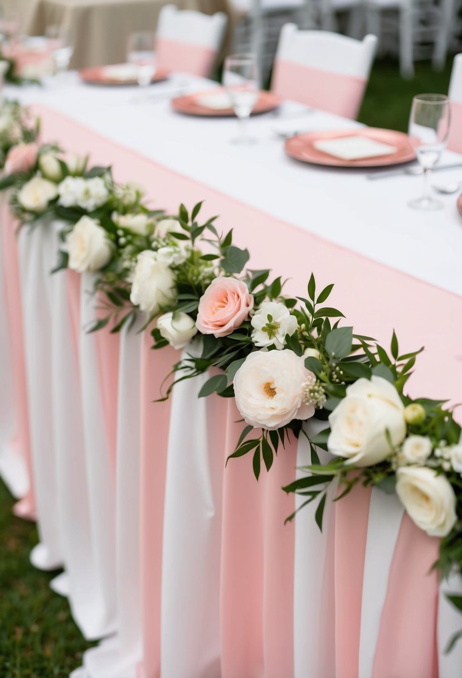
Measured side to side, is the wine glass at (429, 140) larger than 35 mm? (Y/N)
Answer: Y
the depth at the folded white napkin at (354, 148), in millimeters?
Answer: approximately 2835 mm
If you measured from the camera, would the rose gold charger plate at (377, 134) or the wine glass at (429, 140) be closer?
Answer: the wine glass
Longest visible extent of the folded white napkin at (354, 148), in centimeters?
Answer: approximately 21 cm
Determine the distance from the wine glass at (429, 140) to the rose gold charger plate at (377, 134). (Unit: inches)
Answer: approximately 20 in
